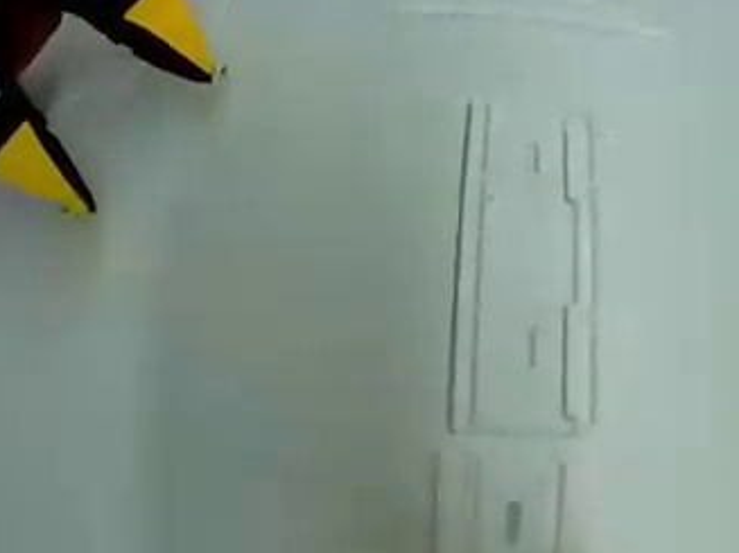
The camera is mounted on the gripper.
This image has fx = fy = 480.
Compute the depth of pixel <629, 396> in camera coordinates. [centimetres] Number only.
11.6
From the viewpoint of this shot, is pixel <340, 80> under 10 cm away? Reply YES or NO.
NO
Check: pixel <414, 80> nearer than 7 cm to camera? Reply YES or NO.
NO
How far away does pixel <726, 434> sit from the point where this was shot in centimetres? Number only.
10.6
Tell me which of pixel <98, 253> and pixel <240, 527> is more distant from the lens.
pixel <98, 253>
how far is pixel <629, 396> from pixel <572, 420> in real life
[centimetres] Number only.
1.8
